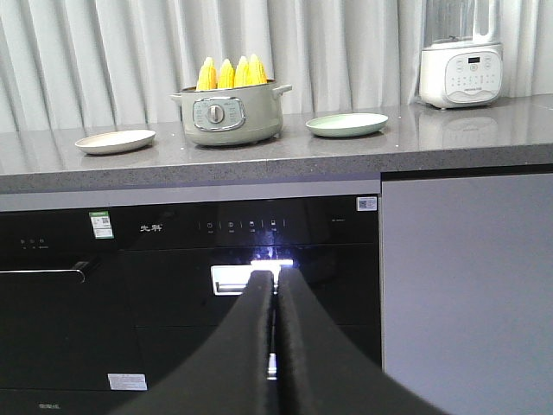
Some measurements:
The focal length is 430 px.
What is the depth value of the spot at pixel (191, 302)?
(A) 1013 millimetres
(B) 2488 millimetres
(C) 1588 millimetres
A
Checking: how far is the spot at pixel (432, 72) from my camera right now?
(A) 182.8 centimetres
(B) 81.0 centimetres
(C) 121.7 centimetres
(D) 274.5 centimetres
C
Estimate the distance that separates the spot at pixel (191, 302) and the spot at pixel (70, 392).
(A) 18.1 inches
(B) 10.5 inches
A
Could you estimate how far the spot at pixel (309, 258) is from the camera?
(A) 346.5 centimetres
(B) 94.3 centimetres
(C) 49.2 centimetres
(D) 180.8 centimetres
B
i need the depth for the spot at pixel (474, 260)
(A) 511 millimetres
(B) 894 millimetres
B
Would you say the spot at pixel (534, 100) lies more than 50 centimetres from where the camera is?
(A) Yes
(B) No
A
